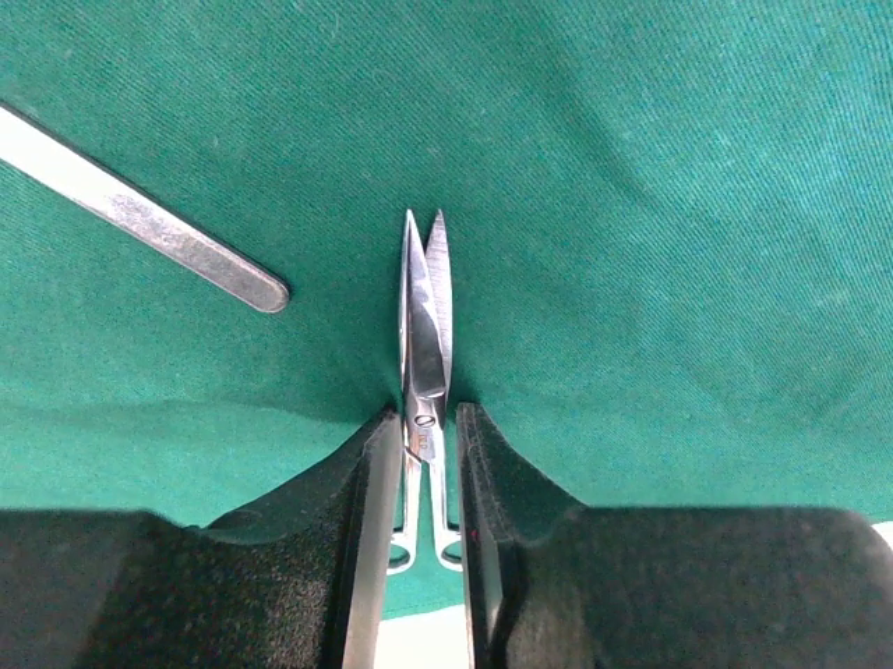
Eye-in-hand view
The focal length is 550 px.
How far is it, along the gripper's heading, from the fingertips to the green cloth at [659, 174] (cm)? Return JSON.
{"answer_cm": 0.5}
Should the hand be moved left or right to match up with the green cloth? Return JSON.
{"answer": "right"}
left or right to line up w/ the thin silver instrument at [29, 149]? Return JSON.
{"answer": "left"}
